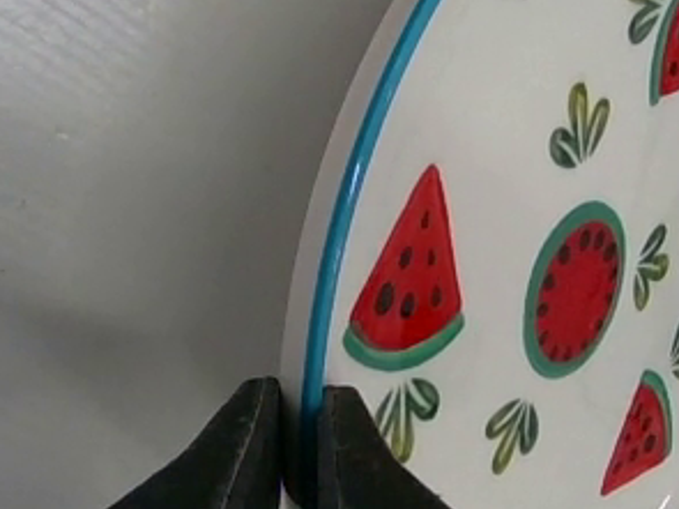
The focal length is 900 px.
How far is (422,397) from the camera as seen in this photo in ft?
0.635

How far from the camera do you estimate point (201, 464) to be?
104 mm

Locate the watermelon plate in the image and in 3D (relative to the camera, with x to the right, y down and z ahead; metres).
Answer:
(601, 192), at (0.064, -0.015, 0.222)

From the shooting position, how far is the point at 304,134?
200 mm

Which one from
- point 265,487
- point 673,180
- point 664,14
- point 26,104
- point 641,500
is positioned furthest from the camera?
point 641,500

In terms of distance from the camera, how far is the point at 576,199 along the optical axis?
217 mm

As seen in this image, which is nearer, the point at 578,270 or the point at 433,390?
the point at 433,390

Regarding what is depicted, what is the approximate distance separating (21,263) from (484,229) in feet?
0.318

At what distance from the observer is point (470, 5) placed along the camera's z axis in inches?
7.04

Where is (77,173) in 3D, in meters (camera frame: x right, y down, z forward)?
(-0.052, -0.016, 0.178)

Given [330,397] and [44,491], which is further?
[44,491]

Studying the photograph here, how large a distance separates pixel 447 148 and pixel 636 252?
0.080 m

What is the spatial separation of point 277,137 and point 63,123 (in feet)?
0.150

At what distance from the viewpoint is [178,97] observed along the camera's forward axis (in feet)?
0.606

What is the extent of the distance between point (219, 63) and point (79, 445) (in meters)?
0.086

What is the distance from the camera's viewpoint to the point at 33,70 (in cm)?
17.0

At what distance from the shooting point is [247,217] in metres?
0.198

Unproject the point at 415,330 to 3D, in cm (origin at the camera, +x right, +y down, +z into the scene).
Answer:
(1.6, 1.6, 18.8)
